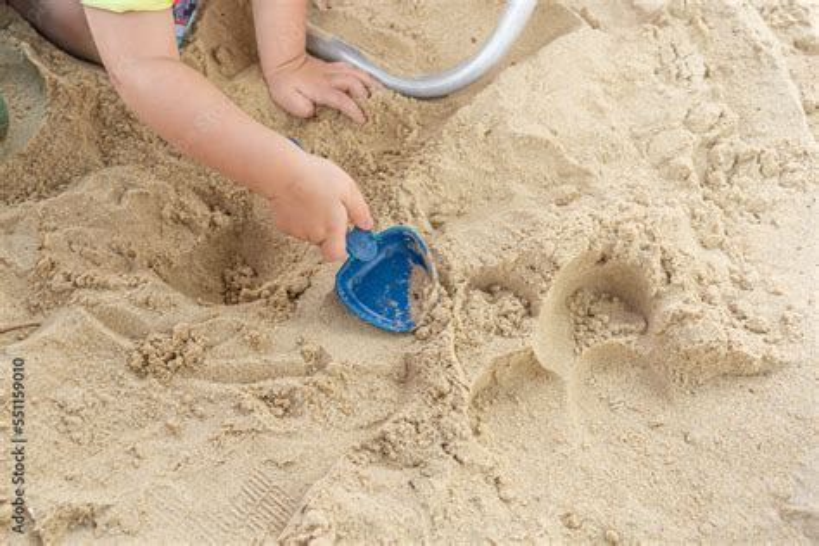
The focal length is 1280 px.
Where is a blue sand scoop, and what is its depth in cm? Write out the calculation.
Pixel: (387, 277)
Edge pixels: (379, 234), (396, 330)
Size in the image = √((396 − 379)² + (330 − 234)²) = 97 px
True size ≈ 8.0 cm
Distance from the camera = focal length × true size / size in the image = 1280 × 8.0 / 97 = 105.6 cm
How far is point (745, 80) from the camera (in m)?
1.168
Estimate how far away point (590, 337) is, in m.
1.005
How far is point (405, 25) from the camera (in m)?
1.256
